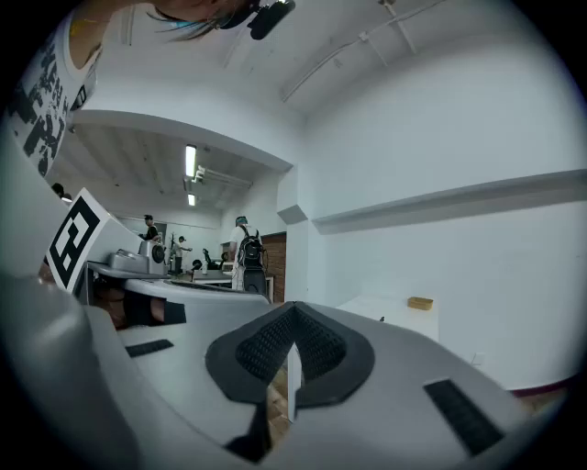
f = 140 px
Input: What depth would a depth sensor at the camera report for the surface at (x=266, y=184) (cm)? Just the number.
Output: 277
Input: Give me the depth of the surface at (x=348, y=185). Answer in cm. Just the number.
Output: 120
Input: does the camera sit more than 50 cm from the surface at (x=379, y=261)
Write 1 for yes and 0 for no.
Output: 1
Input: Estimate the camera's range to the surface at (x=402, y=241). Answer in cm. Just the number.
Output: 93
Input: For this image, determine the depth of the surface at (x=371, y=165). Answer in cm. Just the number.
Output: 103
Input: Depth estimate for the surface at (x=269, y=142), please. Answer in cm. Just the number.
Output: 142
Input: Along the viewing direction, how far away is the surface at (x=304, y=176) (cm)? Just the number.
Output: 158
Input: What is the true 3D distance from the surface at (x=402, y=241) to the surface at (x=379, y=261) (cm)? Just the number.
Output: 24
